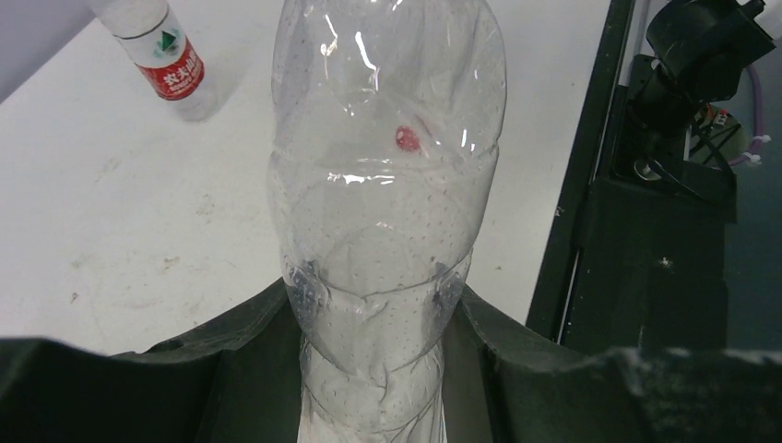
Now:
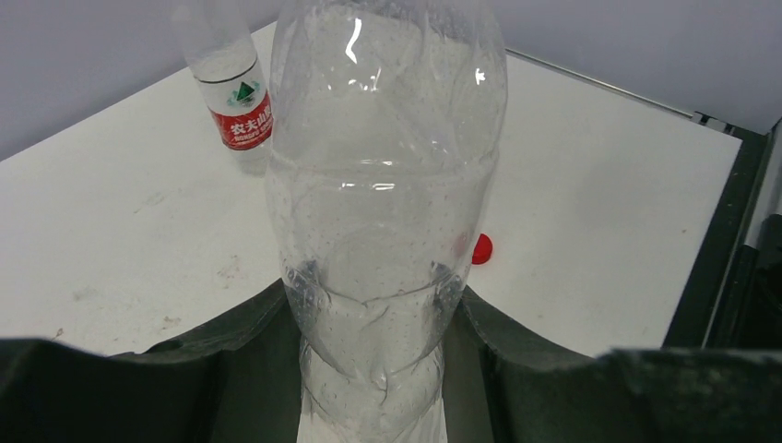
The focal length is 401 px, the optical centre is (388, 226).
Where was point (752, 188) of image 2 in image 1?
[621, 36]
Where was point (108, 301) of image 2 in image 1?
[107, 260]
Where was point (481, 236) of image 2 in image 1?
hidden
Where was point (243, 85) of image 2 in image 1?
[165, 34]
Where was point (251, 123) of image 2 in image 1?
[181, 70]
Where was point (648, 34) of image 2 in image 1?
out of view
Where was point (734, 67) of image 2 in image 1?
out of view
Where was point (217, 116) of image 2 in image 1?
[147, 70]
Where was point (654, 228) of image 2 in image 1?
[550, 87]
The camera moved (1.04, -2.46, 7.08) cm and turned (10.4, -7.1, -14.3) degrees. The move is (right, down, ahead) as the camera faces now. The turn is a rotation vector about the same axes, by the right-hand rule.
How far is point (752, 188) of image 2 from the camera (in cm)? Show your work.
In image 1: (621, 36)
Lens distortion: small
Without the rotation = (621, 36) rotated by (-10.4, 7.1, 14.3) degrees = (710, 176)
Shift in x = 710 - 752 = -42 px
Pixels from centre = 710 - 388 = 322 px
Depth = (focal length × move right - pixels from centre × move ahead) / shift = (401 × 1.04 - 322 × 7.08) / (-42) = (417.04 - 2279.76) / (-42) = -1862.72 / (-42) = 44.4 cm
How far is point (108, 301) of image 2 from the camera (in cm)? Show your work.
In image 1: (107, 260)
Lens distortion: small
Without the rotation = (107, 260) rotated by (-10.4, 7.1, 14.3) degrees = (163, 268)
Shift in x = 163 - 108 = 55 px
Pixels from centre = 163 - 388 = -225 px
Depth = (focal length × move right - pixels from centre × move ahead) / shift = (401 × 1.04 - (-225) × 7.08) / 55 = (417.04 - (-1593)) / 55 = 2010.04 / 55 = 36.5 cm
